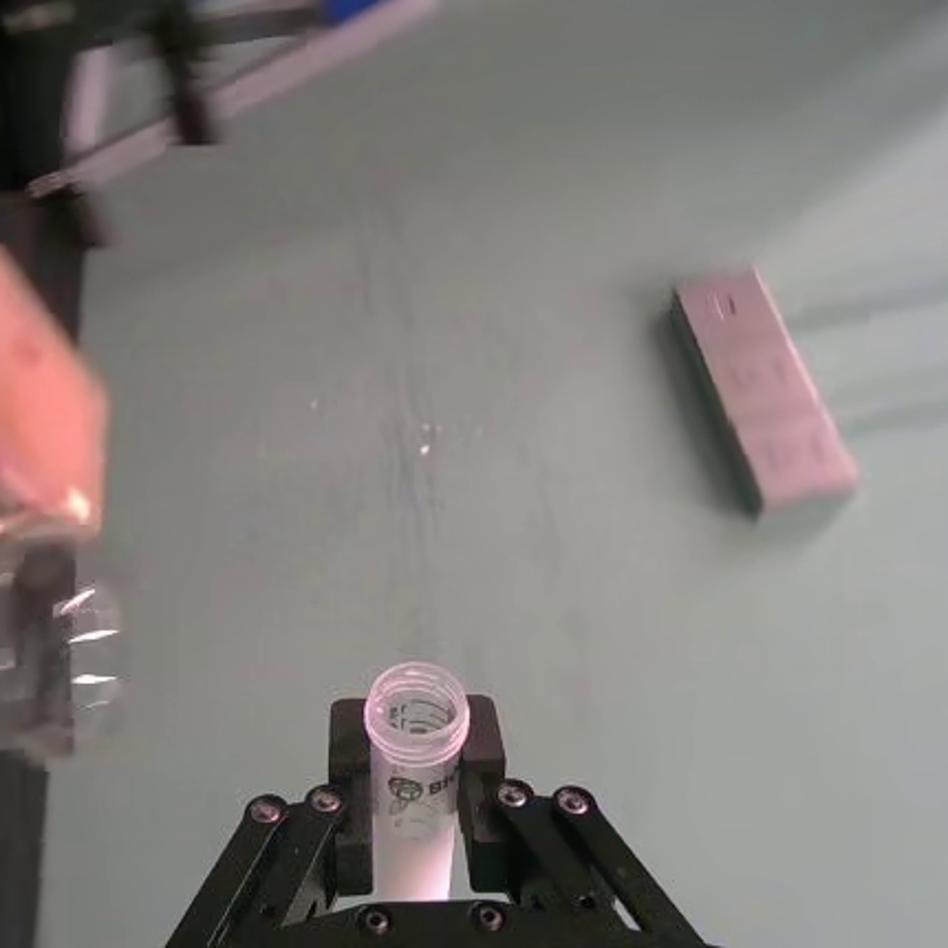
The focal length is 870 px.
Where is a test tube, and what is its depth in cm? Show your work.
Location: (417, 711)
Endpoints: (373, 781), (457, 781)
Size in pixels = 457 - 373 = 84 px
True size ≈ 1.4 cm
Distance from the camera = focal length * true size / size in pixels = 870 * 1.4 / 84 = 14.5 cm
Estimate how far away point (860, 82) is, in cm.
99.4
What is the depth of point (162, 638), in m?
0.810
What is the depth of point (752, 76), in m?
1.026
